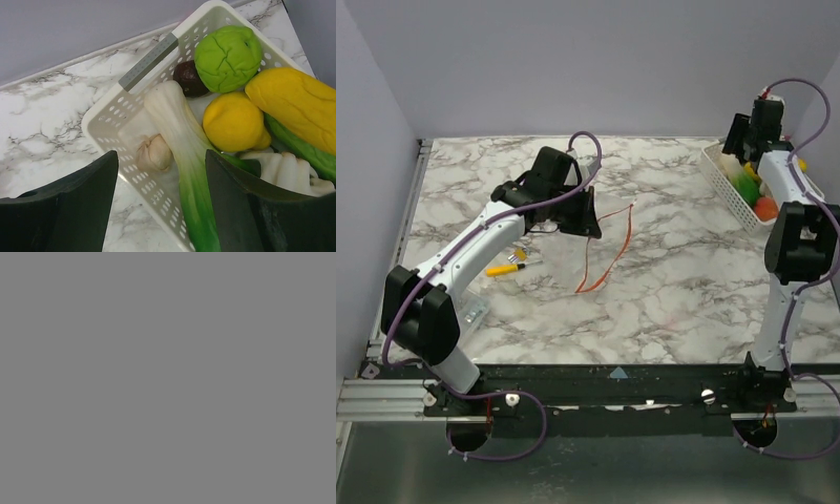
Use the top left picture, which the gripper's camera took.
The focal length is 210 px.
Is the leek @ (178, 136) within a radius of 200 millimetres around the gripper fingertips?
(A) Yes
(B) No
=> A
